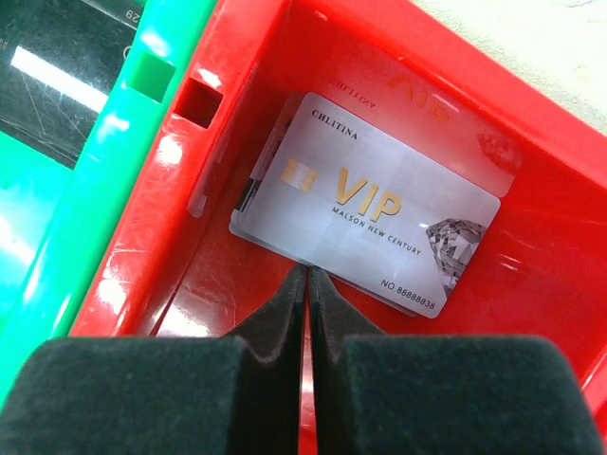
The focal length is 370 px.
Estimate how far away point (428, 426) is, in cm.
3.0
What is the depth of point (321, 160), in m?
0.132
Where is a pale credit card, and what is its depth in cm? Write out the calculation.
Pixel: (340, 198)
Opposite edges: (261, 156), (467, 262)
Span in pixels = √((467 − 261)² + (262 − 156)²) = 232 px
Physical span ≈ 8.9 cm
Depth = focal length × physical span / span in pixels = 370 × 8.9 / 232 = 14.2 cm
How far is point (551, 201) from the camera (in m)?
0.112
